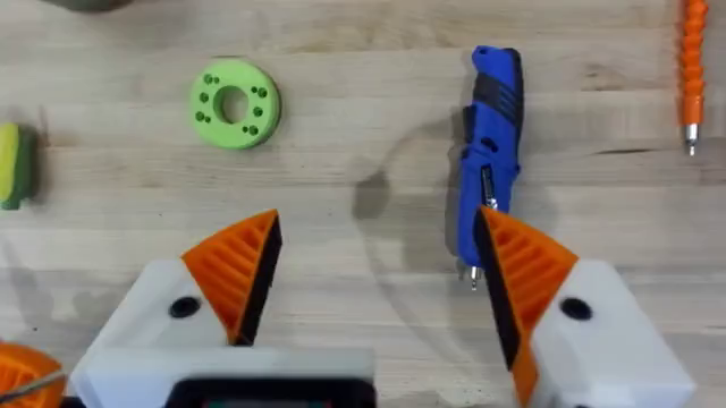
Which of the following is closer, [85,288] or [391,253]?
[391,253]

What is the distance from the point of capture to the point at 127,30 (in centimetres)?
44.0

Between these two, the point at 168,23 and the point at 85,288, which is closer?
the point at 168,23

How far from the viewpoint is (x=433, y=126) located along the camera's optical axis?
16.33 inches

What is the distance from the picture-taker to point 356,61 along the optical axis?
417mm

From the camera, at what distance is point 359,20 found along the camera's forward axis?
1.359 ft

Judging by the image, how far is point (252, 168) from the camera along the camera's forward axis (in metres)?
0.438

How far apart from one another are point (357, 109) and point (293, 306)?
22.0cm

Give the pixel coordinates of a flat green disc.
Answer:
(236,104)

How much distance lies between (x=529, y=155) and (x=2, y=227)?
0.584 meters

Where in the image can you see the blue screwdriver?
(492,135)

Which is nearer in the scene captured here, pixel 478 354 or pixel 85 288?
pixel 478 354

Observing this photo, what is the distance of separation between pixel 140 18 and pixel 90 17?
0.057m

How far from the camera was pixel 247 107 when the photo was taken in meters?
0.428

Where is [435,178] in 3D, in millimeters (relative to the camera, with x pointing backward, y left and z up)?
(-419, -67, 20)

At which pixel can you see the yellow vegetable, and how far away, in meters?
[9, 167], 0.434 meters

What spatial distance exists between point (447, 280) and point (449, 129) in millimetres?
154

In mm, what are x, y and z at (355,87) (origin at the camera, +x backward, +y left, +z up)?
(-420, 13, 112)

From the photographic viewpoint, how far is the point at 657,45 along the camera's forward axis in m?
0.388

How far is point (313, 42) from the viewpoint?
1.379ft
